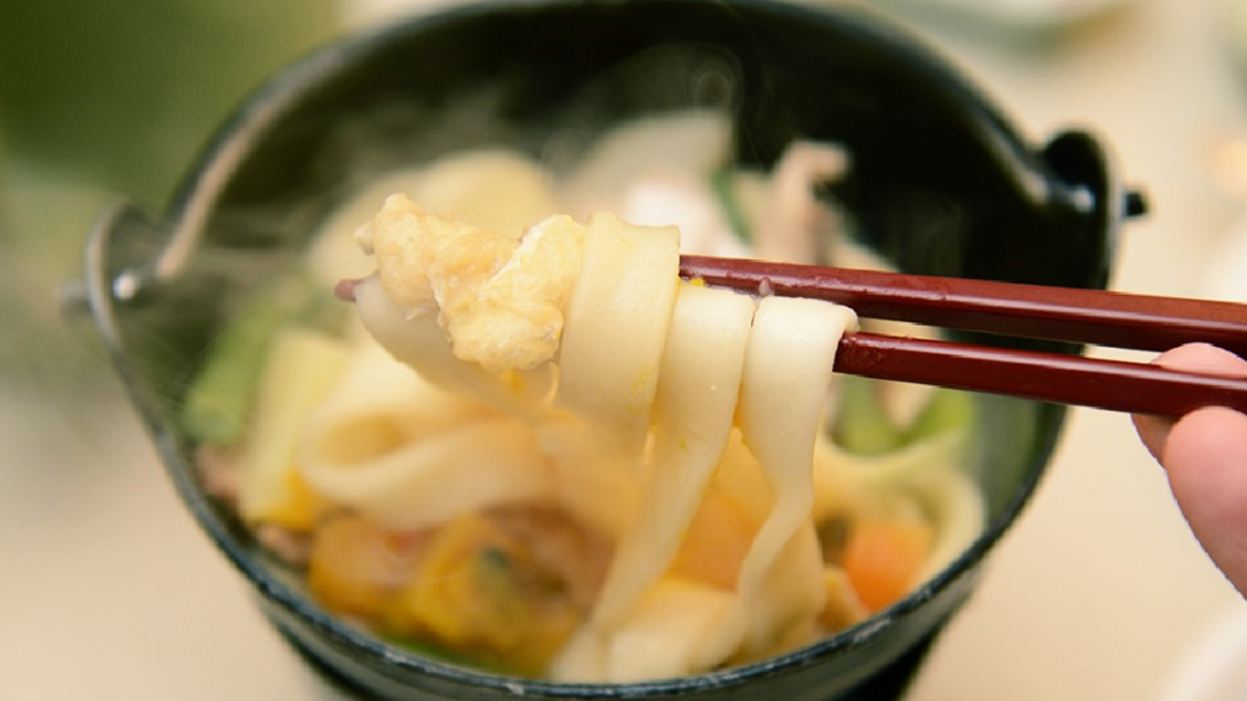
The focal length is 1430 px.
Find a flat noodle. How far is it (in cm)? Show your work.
Position in the image: (786, 454)
Edge pixels: (769, 648), (795, 300)
Apparent size = sqrt((795 - 769)^2 + (648 - 300)^2) = 349 px
Real size ≈ 5.0 cm
Distance = focal length * real size / apparent size = 1430 * 5.0 / 349 = 20.5 cm
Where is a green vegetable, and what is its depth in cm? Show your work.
Position in the image: (248, 358)
Edge pixels: (189, 435), (311, 281)
Apparent size = sqrt((311 - 189)^2 + (435 - 281)^2) = 196 px
Real size ≈ 3.8 cm
Distance = focal length * real size / apparent size = 1430 * 3.8 / 196 = 27.7 cm
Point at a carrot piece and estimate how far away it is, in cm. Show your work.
Position in the image: (884, 560)
Edge pixels: (860, 599), (910, 520)
Apparent size = sqrt((910 - 860)^2 + (599 - 520)^2) = 93 px
Real size ≈ 1.6 cm
Distance = focal length * real size / apparent size = 1430 * 1.6 / 93 = 24.6 cm
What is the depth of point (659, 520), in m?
0.22
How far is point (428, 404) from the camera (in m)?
0.24
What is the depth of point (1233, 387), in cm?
18.5
